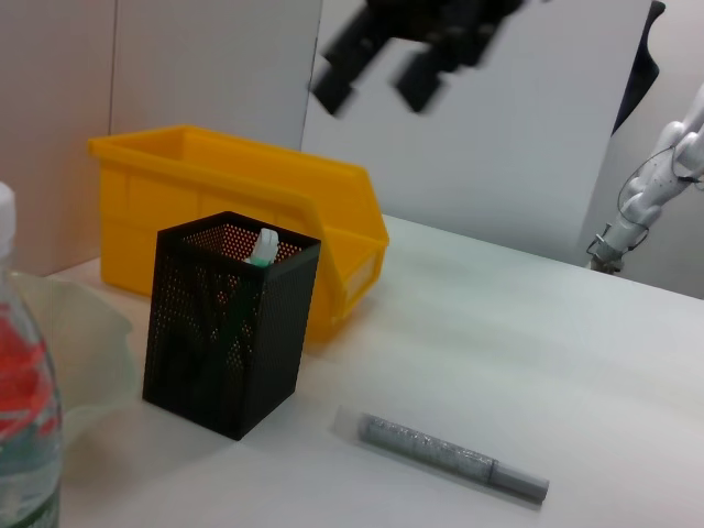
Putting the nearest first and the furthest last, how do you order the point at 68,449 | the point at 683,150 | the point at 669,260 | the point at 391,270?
the point at 68,449 < the point at 391,270 < the point at 683,150 < the point at 669,260

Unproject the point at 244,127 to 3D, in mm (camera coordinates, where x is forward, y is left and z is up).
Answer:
(805, 120, 168)

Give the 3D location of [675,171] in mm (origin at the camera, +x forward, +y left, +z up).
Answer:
(1780, -870, 252)

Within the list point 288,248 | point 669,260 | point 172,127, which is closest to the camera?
point 288,248

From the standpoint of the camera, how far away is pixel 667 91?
2401 millimetres

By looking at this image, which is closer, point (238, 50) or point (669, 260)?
point (238, 50)

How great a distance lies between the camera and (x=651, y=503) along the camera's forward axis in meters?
0.41

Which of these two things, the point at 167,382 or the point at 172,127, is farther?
the point at 172,127

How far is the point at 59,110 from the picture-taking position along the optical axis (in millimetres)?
521

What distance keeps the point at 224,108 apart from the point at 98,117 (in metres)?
0.21

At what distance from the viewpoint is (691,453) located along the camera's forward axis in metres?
0.47

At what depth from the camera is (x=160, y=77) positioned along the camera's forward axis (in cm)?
62.5

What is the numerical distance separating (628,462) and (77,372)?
13.72 inches

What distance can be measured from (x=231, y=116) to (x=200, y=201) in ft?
0.98

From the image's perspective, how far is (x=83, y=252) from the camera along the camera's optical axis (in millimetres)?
591

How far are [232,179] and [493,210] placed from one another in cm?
51.6

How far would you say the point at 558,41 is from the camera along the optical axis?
0.83 meters

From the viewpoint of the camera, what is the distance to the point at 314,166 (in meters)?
0.60

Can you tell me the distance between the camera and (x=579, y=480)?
415 mm

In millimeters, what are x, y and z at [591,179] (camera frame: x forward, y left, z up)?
(866, -316, 112)

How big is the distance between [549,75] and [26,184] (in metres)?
0.62

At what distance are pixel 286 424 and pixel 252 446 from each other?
0.03 meters

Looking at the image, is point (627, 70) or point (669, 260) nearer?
point (627, 70)
